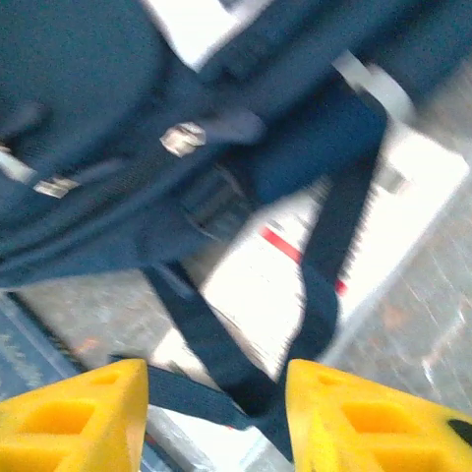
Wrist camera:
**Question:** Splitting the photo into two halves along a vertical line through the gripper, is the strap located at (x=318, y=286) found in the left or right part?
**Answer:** Right

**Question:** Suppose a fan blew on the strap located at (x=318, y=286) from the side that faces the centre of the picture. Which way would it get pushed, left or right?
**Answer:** Right

